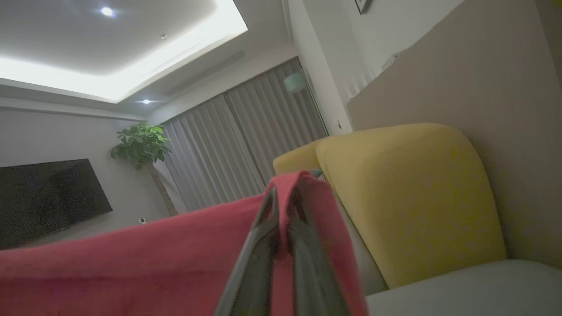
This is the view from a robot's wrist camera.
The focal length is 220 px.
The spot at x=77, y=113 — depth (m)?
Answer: 2.74 metres
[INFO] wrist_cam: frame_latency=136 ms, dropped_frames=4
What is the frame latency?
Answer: 136 ms
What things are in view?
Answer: There is a yellow-backed sofa, red cloth, a green leafy plant, grey curtains, a dark wall-mounted screen and ceiling lights.
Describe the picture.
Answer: A tilted, low view of a room shows red fabric in the foreground near a sofa with yellow backs, with closed curtains, a plant and a dark screen behind.
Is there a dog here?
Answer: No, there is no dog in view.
